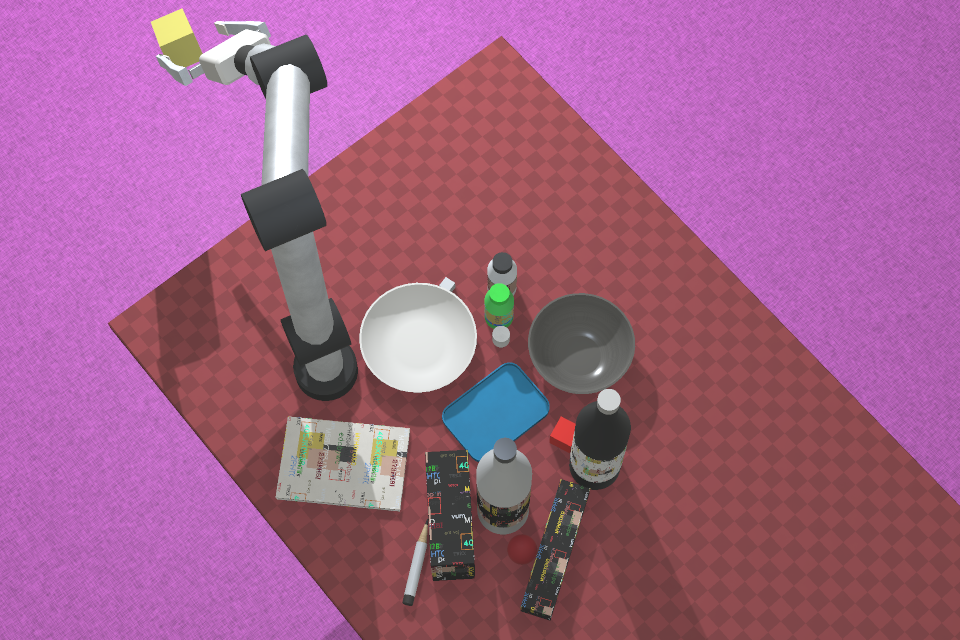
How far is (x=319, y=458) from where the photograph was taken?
2.39m

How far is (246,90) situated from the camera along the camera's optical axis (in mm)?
3395

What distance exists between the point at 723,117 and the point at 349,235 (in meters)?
1.13

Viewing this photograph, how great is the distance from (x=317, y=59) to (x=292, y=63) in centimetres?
3.2

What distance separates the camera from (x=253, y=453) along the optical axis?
94.65 inches

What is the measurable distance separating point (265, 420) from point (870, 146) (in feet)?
5.05

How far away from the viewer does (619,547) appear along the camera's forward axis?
7.708 ft

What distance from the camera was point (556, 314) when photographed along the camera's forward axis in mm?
2450

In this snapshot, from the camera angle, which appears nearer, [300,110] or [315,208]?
[315,208]

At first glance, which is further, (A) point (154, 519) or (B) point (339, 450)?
(A) point (154, 519)

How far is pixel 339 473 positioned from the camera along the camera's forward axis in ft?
7.81

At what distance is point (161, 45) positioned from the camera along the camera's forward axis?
2.29m

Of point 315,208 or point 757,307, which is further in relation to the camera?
point 757,307

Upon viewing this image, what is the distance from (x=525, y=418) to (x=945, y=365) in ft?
3.69

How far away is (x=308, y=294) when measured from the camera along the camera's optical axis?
2087 millimetres

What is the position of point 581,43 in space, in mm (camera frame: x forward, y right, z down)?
(3434, 215, -586)

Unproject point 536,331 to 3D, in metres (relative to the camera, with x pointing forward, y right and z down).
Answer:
(2.430, 0.085, 0.017)
